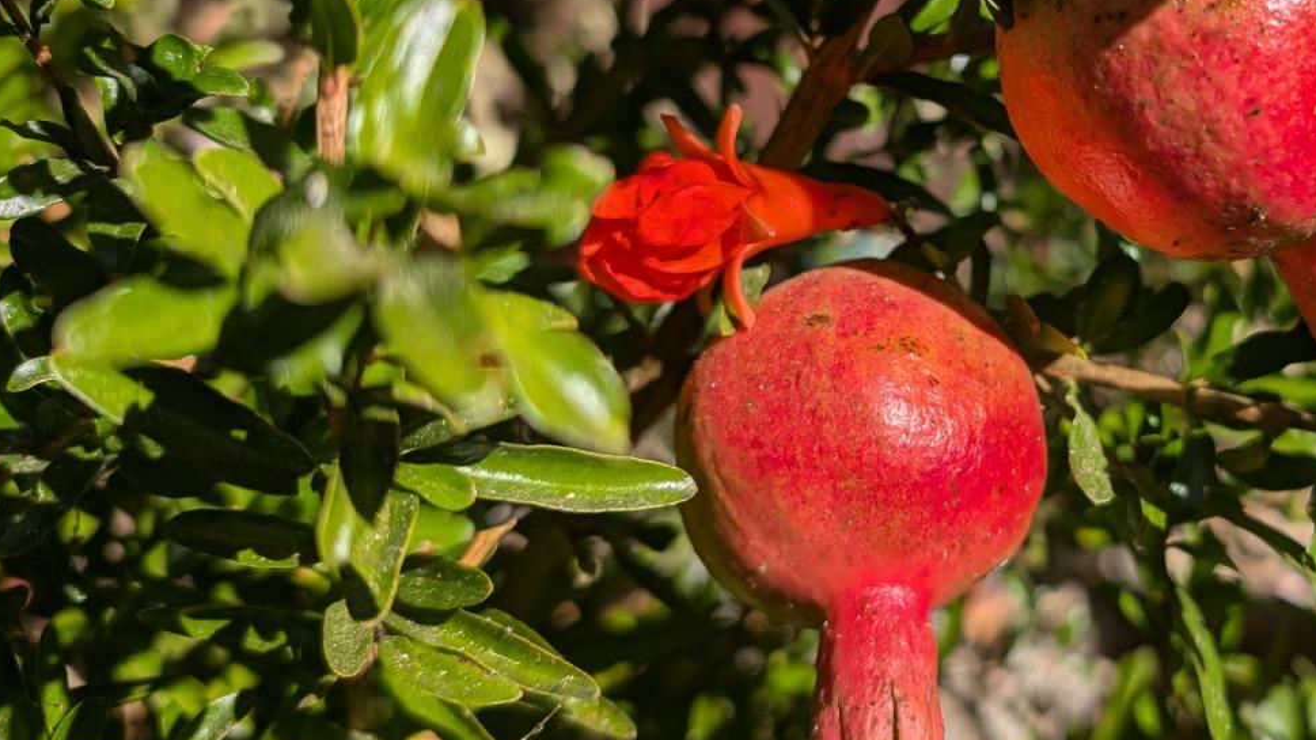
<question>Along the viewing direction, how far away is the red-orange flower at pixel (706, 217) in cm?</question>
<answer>around 34.6 cm</answer>
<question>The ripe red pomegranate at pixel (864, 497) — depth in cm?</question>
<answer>around 32.7 cm</answer>
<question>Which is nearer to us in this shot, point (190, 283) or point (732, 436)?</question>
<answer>point (190, 283)</answer>
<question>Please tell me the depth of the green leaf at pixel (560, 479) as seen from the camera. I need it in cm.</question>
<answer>around 30.7 cm</answer>
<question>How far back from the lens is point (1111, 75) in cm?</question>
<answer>around 30.8 cm</answer>
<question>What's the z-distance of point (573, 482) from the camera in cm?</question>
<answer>around 30.6 cm</answer>
